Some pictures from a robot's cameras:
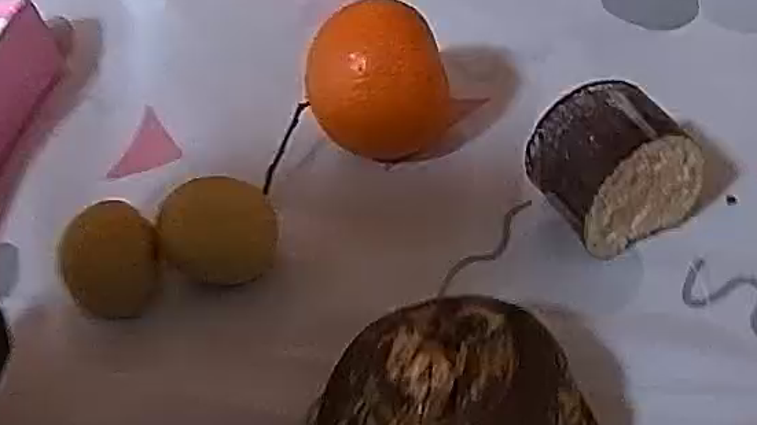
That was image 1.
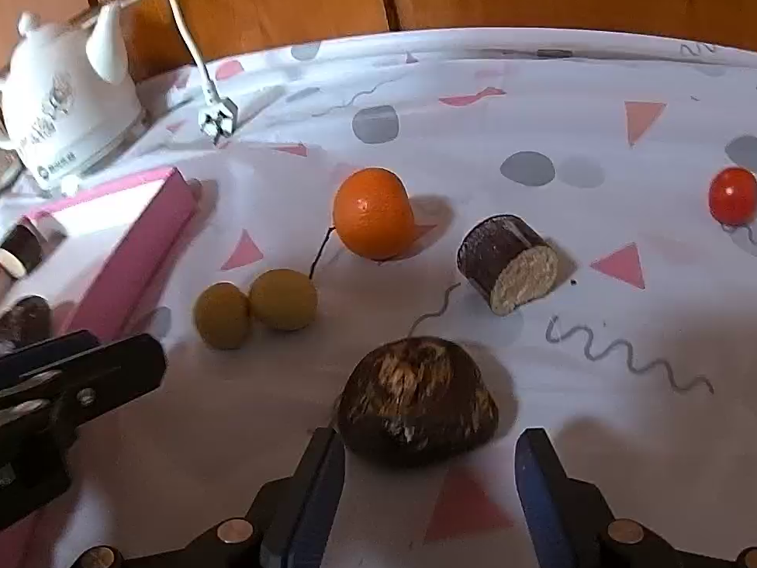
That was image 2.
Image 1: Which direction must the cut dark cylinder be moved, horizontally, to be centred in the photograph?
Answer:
left
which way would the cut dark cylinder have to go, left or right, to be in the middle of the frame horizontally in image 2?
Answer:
left
